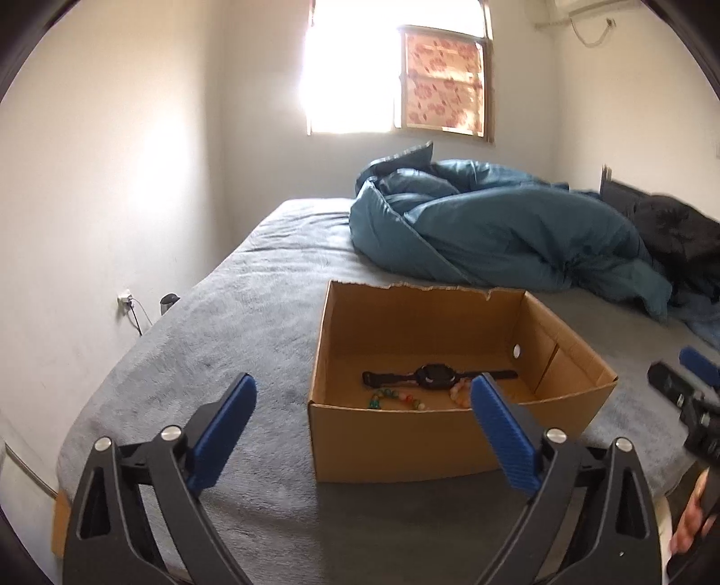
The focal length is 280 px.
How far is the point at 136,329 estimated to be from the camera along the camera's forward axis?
99.5 cm

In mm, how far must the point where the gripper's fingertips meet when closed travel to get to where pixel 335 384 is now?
221

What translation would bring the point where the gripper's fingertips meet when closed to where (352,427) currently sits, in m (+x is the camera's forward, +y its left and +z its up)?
(0.044, 0.005, -0.049)

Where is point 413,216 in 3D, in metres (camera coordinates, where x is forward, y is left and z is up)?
(0.690, -0.141, 0.226)

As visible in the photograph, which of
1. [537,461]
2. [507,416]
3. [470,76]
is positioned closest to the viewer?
[537,461]

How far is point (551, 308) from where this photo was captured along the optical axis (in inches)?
22.11

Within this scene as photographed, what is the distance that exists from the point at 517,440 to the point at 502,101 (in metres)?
2.390

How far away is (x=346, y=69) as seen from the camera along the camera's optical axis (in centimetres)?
146.1

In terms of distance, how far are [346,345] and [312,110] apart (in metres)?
1.906

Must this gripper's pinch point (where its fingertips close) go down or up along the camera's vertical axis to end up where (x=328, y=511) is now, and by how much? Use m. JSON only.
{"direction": "down", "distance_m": 0.142}

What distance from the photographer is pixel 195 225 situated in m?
1.500

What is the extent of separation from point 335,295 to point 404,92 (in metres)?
1.988

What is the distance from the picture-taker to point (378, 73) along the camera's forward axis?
1.491 metres

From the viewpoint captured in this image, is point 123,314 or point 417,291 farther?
point 123,314

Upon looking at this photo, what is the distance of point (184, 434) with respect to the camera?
64mm

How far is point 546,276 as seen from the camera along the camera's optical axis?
0.635 meters

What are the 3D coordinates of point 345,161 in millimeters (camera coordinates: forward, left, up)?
(1793, 102, 1009)

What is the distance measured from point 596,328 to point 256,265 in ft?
2.851

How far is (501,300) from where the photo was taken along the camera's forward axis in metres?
0.367

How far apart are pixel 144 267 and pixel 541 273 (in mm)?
1615

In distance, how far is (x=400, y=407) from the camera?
1.019ft

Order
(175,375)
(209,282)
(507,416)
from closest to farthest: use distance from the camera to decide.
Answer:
(507,416) → (175,375) → (209,282)

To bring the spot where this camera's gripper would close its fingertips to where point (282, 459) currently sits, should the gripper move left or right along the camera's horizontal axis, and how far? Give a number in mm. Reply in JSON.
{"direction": "left", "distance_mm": 74}

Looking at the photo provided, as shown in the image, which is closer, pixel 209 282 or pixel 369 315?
pixel 369 315

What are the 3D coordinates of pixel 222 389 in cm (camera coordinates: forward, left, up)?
(30.4, 17.0, -10.7)

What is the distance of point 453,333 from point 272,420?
10.72 inches

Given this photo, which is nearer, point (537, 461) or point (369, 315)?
point (537, 461)
